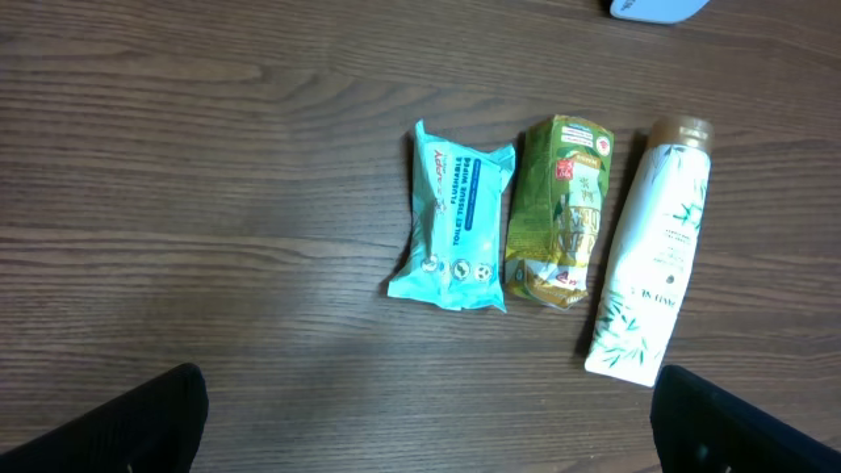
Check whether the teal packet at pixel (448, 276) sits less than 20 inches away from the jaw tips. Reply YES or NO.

YES.

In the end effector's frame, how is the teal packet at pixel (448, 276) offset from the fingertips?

Right: 0.7 inches, then down: 3.0 inches, then forward: 6.8 inches.

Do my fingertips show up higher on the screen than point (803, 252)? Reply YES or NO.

NO.

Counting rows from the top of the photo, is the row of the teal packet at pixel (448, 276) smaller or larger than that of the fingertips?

Smaller.

